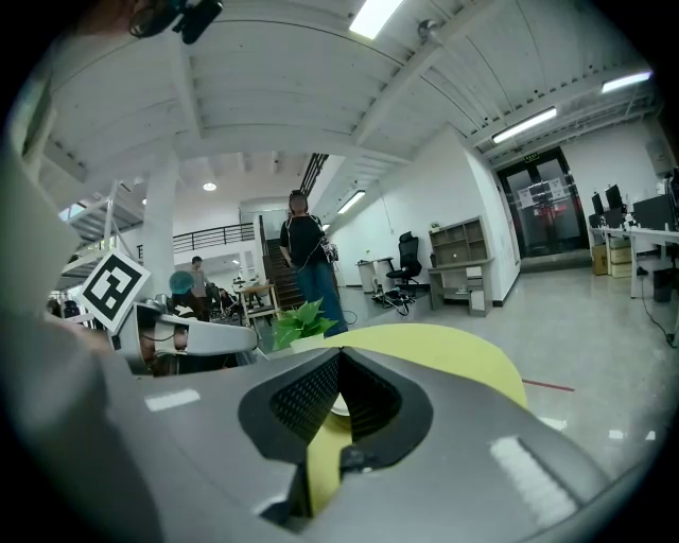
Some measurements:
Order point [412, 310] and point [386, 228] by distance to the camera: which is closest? Point [412, 310].
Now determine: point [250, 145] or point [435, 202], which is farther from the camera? Point [435, 202].
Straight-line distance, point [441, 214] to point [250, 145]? Approx. 2.86 m.
